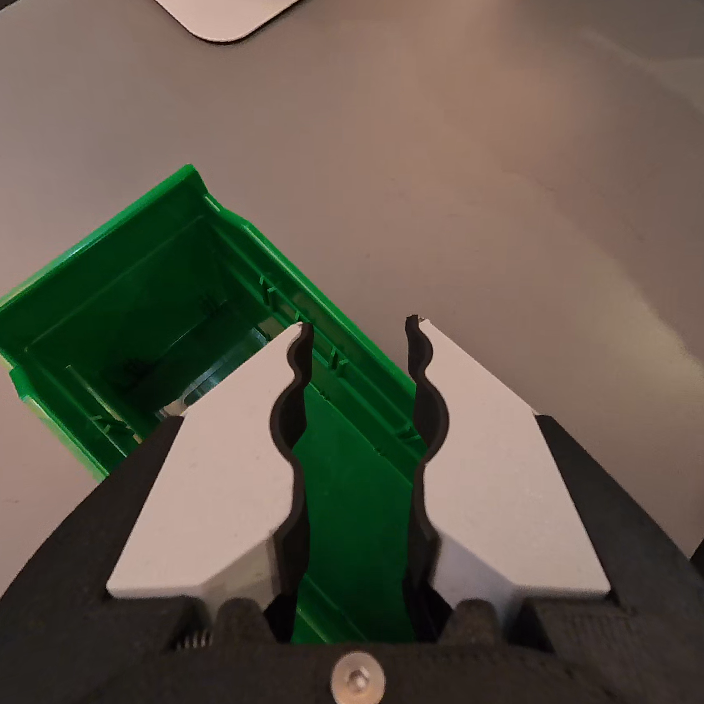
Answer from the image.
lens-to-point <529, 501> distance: 0.07m
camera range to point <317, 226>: 0.30m
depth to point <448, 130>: 0.33m
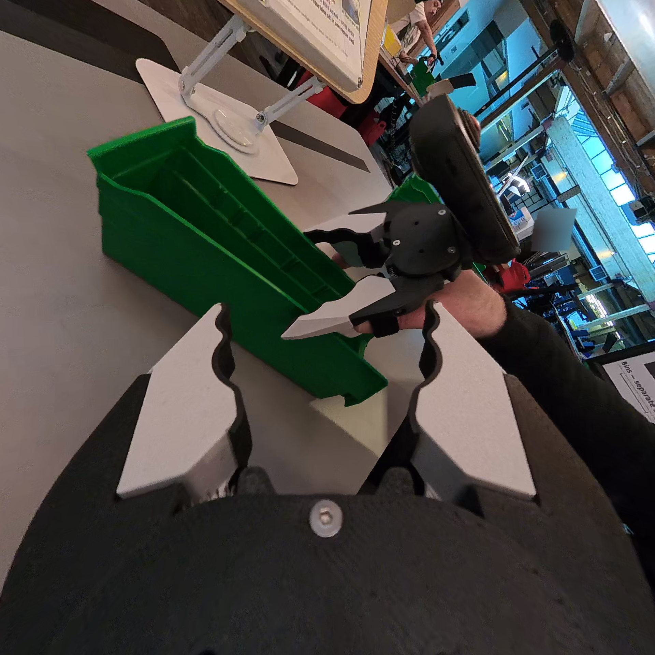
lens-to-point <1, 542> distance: 0.15m
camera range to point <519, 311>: 0.27m
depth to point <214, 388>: 0.08m
